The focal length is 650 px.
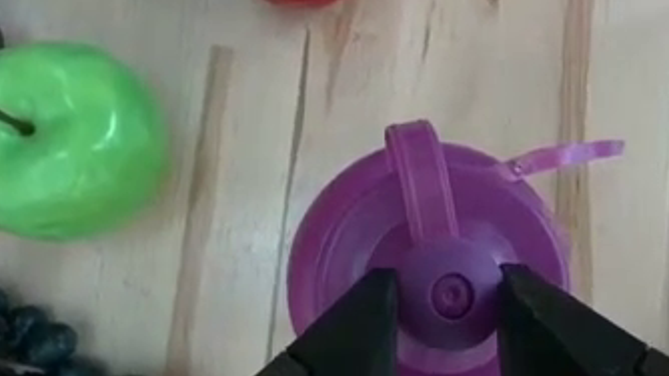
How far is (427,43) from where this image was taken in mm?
300

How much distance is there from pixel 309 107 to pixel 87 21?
0.113 metres

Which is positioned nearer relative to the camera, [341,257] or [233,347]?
[341,257]

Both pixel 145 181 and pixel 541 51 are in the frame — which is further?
pixel 541 51

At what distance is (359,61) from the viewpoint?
30.2 cm

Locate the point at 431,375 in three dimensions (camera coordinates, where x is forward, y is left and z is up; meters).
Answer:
(0.108, -0.016, -0.031)

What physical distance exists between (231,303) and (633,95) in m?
0.206

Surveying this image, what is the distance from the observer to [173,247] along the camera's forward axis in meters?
0.301

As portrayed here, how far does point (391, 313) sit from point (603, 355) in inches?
1.17

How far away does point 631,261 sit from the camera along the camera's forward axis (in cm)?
28.0

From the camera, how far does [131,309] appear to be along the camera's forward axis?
0.984ft

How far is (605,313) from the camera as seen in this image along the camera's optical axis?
0.279 metres

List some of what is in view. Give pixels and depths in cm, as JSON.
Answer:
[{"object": "purple bottle", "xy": [431, 277], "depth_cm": 10.4}]

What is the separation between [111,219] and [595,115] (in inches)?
8.35

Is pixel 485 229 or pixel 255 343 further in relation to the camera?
pixel 255 343

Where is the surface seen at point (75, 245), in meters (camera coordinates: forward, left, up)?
(0.306, 0.116, -0.026)

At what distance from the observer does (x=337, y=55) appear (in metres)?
0.304

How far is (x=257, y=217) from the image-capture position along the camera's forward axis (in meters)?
0.299
